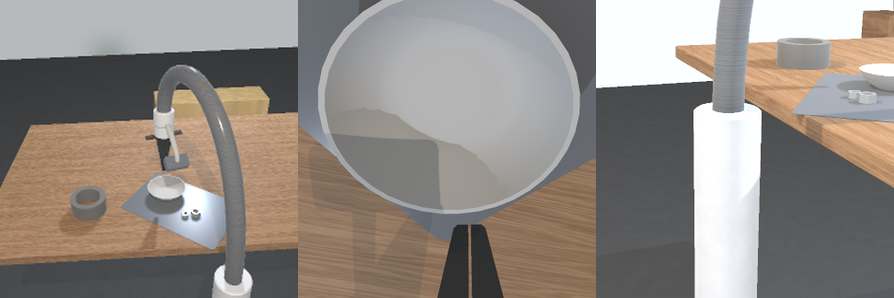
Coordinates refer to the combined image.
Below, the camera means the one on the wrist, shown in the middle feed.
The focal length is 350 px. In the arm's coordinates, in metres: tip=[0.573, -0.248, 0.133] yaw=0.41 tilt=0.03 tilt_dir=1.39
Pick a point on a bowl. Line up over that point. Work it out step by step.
Bowl: pixel (448, 99)
Spot straight below the gripper: (464, 102)
Offset right in the image ≈ -0.008 m
Offset up in the image ≈ 0.002 m
Image right, in the arm's axes = (cos(yaw), sin(yaw)) = (cos(0.41), sin(0.41)) = (0.917, 0.399)
Image up, in the arm's axes = (-sin(yaw), cos(yaw)) = (-0.399, 0.917)
Move = offset right × image right + offset up × image up = -0.008 × (0.917, 0.399) + 0.002 × (-0.399, 0.917) = (-0.008, -0.001) m
New position = tip + move = (0.573, -0.248) + (-0.008, -0.001) = (0.565, -0.249) m
Length of the move = √((-0.008)² + (-0.001)²) = 0.008 m
Lined up to begin with (within 0.02 m)? 0.008 < 0.02, so yes
